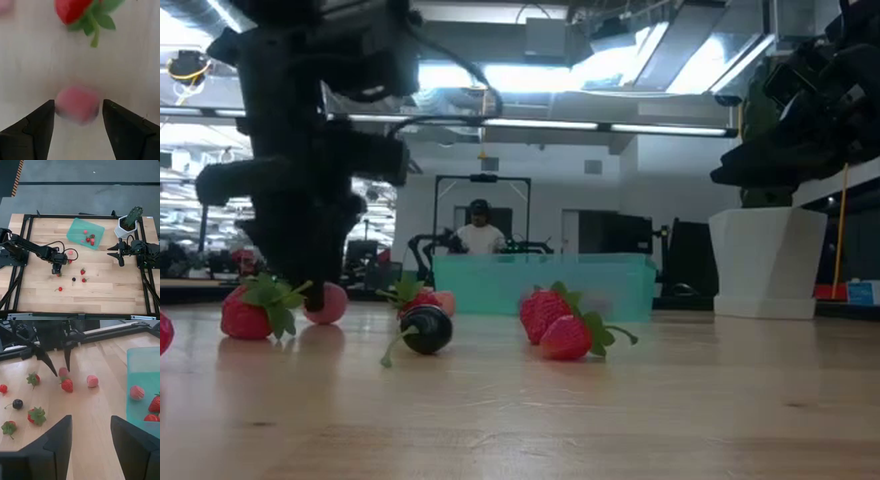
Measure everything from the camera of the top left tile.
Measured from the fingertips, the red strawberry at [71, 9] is 2.6 in away.
